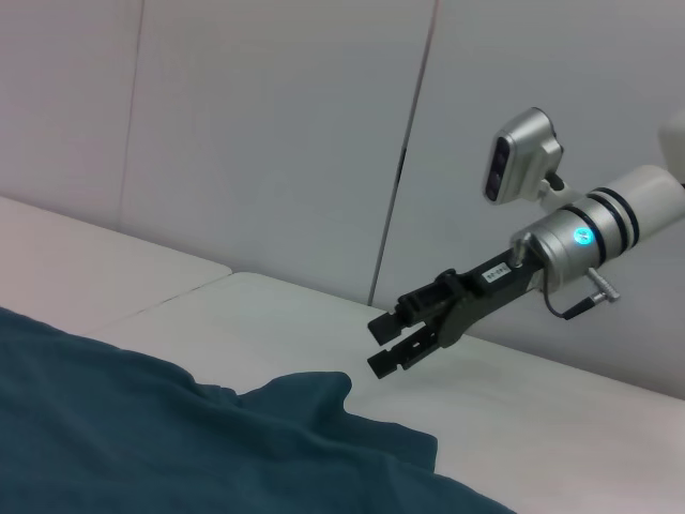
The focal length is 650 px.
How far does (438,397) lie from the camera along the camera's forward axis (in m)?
0.584

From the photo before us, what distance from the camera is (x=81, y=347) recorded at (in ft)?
1.699

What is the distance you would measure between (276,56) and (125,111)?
0.733ft

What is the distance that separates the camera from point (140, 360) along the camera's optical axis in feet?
1.670

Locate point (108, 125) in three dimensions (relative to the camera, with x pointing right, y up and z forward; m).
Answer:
(-0.303, 0.182, 0.879)

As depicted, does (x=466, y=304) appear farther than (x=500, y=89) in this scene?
No

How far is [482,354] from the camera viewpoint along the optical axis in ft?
2.341

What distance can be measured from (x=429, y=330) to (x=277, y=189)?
13.90 inches

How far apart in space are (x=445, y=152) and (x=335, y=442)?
0.431m

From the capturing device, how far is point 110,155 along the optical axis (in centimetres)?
88.6

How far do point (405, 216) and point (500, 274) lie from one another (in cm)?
28.7

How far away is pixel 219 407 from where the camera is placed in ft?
1.509

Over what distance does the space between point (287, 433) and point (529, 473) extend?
18.6cm

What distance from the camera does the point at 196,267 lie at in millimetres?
820

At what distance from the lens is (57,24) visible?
87.1 cm

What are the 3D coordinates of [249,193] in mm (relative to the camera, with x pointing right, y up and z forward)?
(-110, 88, 839)

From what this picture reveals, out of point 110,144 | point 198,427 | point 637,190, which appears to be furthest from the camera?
point 110,144

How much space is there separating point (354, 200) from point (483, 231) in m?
0.159

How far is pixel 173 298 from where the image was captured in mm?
699

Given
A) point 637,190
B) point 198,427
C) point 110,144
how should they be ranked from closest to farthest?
point 198,427, point 637,190, point 110,144

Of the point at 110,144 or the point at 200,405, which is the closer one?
the point at 200,405

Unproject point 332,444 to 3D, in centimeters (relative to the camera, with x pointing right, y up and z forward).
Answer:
(-0.2, -12.1, 42.9)
